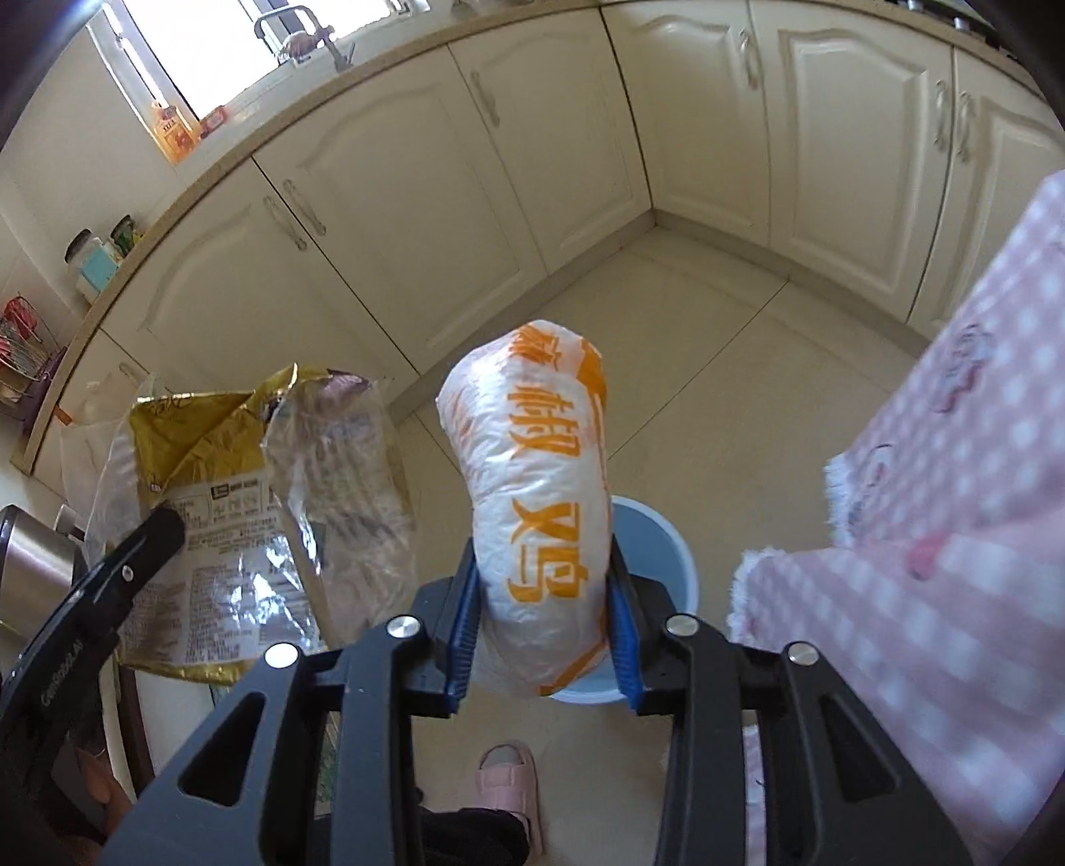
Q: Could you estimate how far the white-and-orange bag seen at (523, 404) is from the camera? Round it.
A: 11 centimetres
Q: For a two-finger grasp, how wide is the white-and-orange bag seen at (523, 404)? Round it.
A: 4 centimetres
